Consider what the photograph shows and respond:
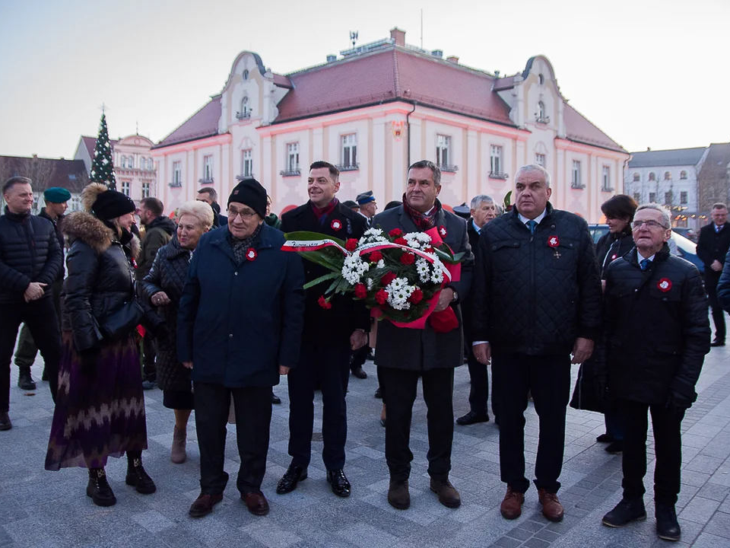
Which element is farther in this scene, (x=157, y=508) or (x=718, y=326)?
(x=718, y=326)

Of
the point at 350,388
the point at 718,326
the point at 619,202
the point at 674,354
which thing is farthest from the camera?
the point at 718,326

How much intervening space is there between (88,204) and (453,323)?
2.74 metres

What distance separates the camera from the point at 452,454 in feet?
17.4

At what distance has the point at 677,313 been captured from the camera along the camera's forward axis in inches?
154

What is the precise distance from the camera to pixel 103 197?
14.9 feet

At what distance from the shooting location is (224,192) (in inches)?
1355

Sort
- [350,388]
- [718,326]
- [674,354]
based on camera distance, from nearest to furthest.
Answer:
[674,354], [350,388], [718,326]

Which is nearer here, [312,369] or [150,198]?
[312,369]

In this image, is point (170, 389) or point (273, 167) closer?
point (170, 389)

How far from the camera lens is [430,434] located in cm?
447

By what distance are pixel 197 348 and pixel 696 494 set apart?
3.67 meters

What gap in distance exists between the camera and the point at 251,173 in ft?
107

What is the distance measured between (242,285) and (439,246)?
1.32 metres

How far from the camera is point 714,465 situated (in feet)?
16.5

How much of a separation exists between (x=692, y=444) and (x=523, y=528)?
2510 mm

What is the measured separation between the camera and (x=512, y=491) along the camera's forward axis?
4217 mm

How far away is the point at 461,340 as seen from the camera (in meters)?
4.40

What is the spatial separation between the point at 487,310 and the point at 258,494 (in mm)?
1976

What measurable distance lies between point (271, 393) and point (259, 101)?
29937mm

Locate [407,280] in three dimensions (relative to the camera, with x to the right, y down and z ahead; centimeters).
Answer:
(27, 4, 395)

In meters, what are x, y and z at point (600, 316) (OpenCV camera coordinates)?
(1.57, 0.28, 4.17)

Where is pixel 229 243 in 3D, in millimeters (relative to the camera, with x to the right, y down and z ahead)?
(-918, -203, 4279)
